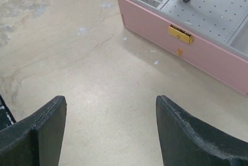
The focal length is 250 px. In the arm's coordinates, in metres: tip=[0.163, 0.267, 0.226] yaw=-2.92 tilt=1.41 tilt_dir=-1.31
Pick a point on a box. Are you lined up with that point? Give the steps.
Box: at (209, 50)
Where the gripper would land if it went straight down: (142, 164)
Offset right in the image ~ 0.100 m
Offset up in the image ~ 0.126 m
Image right, in the arm's axes = (cos(yaw), sin(yaw)) = (cos(-2.92), sin(-2.92)) = (-0.976, -0.220)
Image up, in the arm's axes = (-sin(yaw), cos(yaw)) = (0.220, -0.976)
Move = offset right * image right + offset up * image up = 0.100 * (-0.976, -0.220) + 0.126 * (0.220, -0.976) = (-0.070, -0.145) m
Target = tip + move = (0.163, 0.267) + (-0.070, -0.145) = (0.093, 0.122) m
Distance to move = sqrt((-0.070)**2 + (-0.145)**2) = 0.161 m
Lined up (within 0.02 m)? 0.161 >= 0.02, so no
